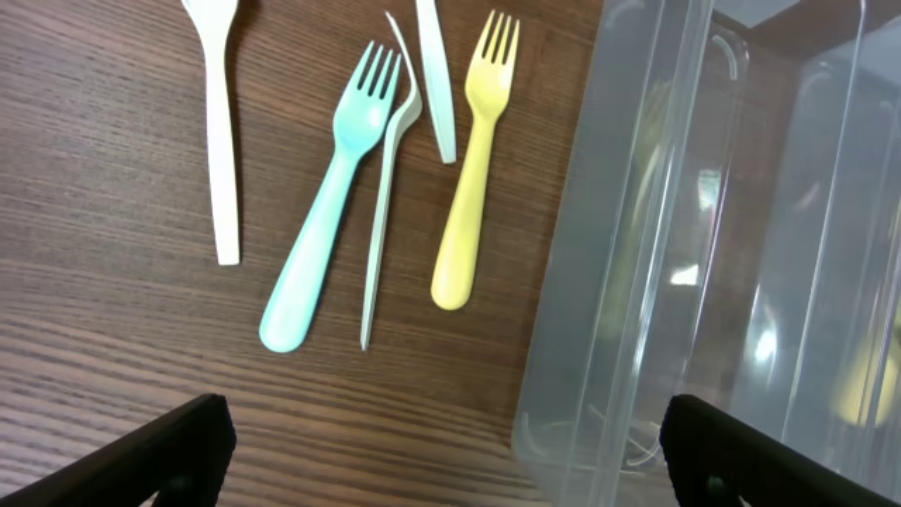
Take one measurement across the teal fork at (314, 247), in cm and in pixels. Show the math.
Actual size ≈ 15.3 cm
Opposite edges: (278, 351), (379, 66)
Size in the image = √((379 - 278)² + (351 - 66)²) = 302 px
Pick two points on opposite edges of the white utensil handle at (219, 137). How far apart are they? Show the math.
Actual size ≈ 9.9 cm
Opposite edges: (213, 53), (229, 264)
Size in the image = √((229 - 213)² + (264 - 53)²) = 212 px
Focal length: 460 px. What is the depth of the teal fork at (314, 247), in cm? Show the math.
Depth = focal length × actual size / size in the image = 460 × 15.3 / 302 = 23.3 cm
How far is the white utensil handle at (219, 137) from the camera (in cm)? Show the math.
Depth = focal length × actual size / size in the image = 460 × 9.9 / 212 = 21.5 cm
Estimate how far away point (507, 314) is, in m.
0.259
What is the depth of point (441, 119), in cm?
24.5
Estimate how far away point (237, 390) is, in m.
0.222
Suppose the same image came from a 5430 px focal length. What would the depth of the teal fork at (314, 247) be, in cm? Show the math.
Depth = focal length × actual size / size in the image = 5430 × 15.3 / 302 = 275.1 cm
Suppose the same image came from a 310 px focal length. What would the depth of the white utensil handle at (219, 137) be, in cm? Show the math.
Depth = focal length × actual size / size in the image = 310 × 9.9 / 212 = 14.5 cm
